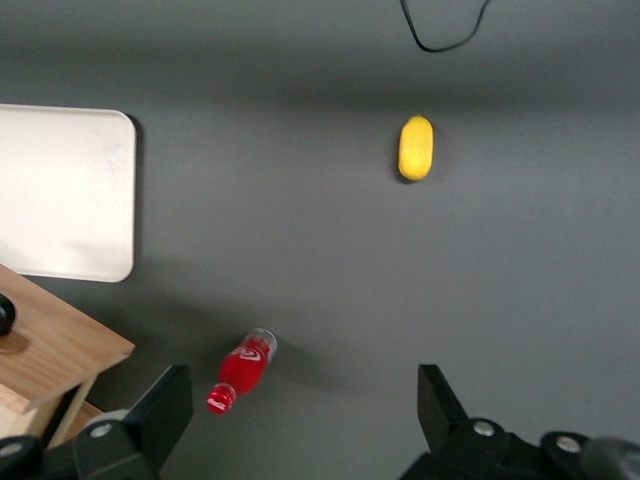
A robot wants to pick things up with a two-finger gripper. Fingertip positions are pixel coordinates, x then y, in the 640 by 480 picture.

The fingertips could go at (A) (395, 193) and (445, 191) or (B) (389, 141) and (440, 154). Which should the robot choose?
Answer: B

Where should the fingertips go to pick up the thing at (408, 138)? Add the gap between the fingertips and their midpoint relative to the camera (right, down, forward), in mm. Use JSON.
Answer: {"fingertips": [[390, 148], [436, 149]], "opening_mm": 63, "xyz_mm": [124, -127, 536]}

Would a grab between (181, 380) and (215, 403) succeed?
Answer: No

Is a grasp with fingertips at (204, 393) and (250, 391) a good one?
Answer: Yes

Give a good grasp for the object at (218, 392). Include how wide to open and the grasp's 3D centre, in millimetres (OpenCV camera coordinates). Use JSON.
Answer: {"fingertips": [[208, 379], [243, 402]], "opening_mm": 49, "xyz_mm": [-116, 178, 453]}

